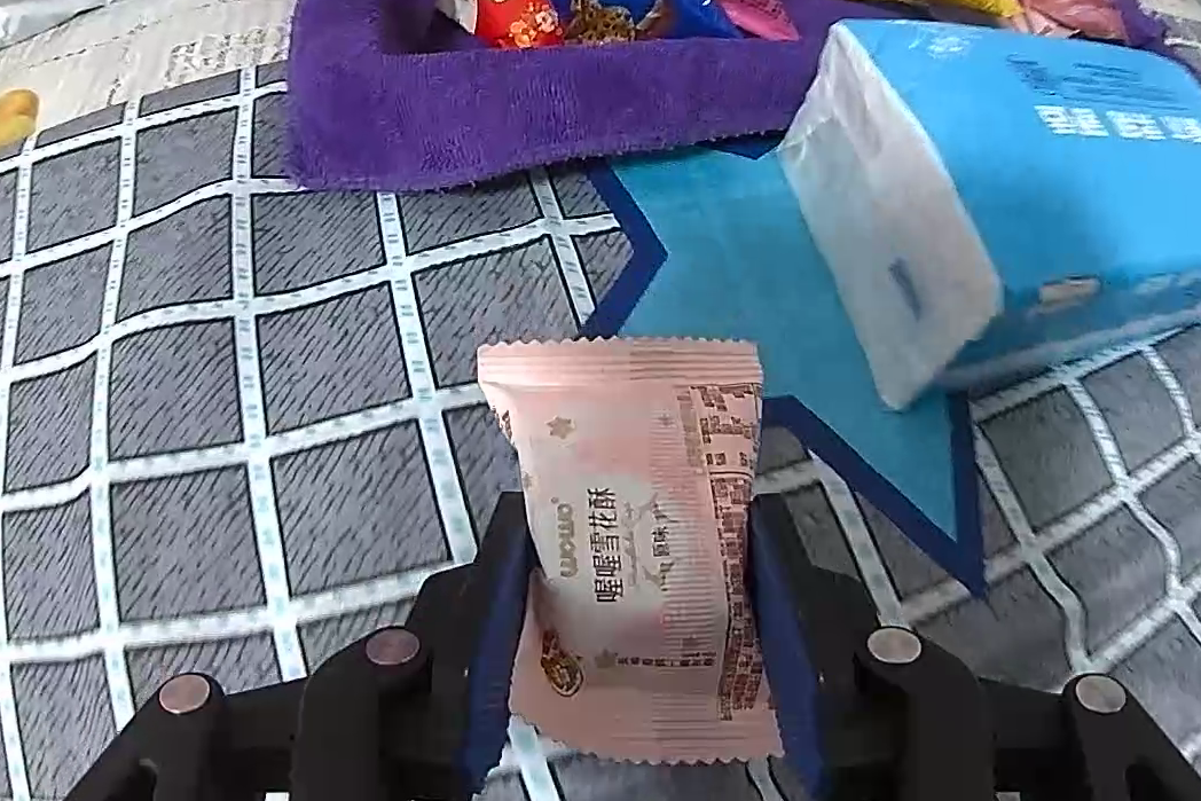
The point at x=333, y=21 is 4 centimetres above the bed.
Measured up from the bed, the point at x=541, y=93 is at 3 centimetres.
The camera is 14 centimetres above the bed.
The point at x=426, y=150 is 2 centimetres above the bed.
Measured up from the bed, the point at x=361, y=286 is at 0 centimetres.
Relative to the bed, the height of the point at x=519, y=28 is 2 centimetres.
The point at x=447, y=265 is 0 centimetres above the bed.
